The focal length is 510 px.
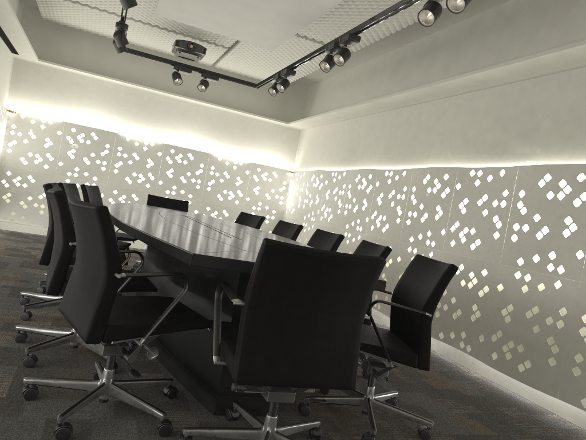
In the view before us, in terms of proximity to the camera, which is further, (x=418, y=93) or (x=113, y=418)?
(x=418, y=93)

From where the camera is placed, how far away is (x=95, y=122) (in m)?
6.35

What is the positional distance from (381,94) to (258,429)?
423 centimetres

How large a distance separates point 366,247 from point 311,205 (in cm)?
334

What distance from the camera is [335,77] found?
21.3 ft

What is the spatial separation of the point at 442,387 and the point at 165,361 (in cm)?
160

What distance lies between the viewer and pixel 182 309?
1998 millimetres

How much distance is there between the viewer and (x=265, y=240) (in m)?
1.48

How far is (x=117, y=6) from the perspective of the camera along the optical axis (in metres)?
4.93

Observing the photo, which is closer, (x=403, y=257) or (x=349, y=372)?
(x=349, y=372)

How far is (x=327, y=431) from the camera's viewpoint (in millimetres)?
2051

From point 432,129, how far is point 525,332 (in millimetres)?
1976

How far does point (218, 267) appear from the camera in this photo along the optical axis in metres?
1.66

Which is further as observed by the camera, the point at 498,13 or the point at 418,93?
the point at 418,93

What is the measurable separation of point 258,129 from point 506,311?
4633 millimetres

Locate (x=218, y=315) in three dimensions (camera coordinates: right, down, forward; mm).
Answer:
(-253, 328, 1735)

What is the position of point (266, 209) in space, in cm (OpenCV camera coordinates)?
(-37, -14, 712)

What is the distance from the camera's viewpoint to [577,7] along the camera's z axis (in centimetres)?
317

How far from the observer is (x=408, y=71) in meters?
4.88

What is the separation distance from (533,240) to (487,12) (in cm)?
193

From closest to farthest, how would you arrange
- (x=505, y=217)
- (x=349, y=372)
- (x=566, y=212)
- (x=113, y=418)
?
(x=349, y=372) → (x=113, y=418) → (x=566, y=212) → (x=505, y=217)

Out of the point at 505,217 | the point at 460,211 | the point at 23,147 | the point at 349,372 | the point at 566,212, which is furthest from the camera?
the point at 23,147

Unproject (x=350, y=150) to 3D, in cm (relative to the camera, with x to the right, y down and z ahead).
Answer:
(65, -79, 575)
